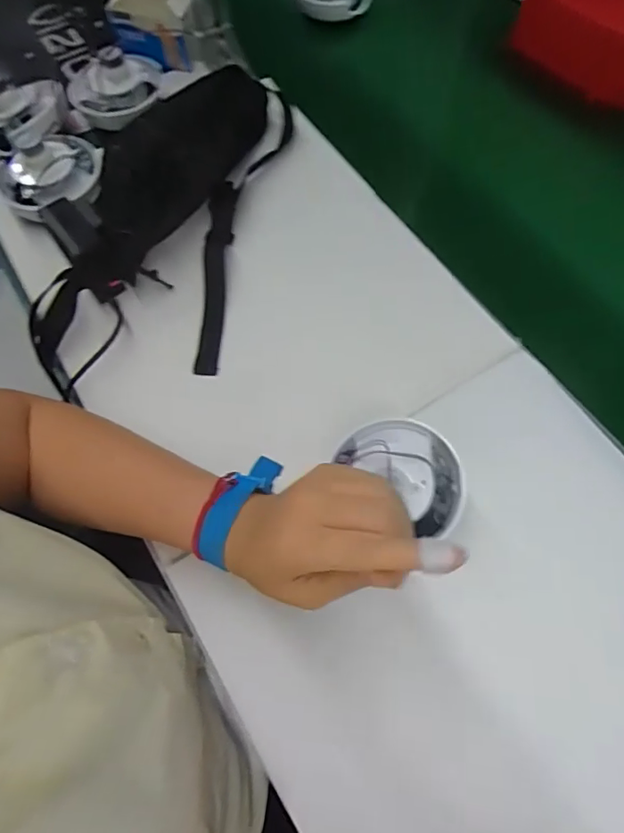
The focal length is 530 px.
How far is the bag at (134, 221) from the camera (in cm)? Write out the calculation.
Edge pixels: (166, 97), (68, 402)
True size ≈ 31.9 cm
Apparent size = √((166 - 68)² + (402 - 97)²) = 320 px
Depth = focal length · true size / apparent size = 530 · 31.9 / 320 = 52.8 cm
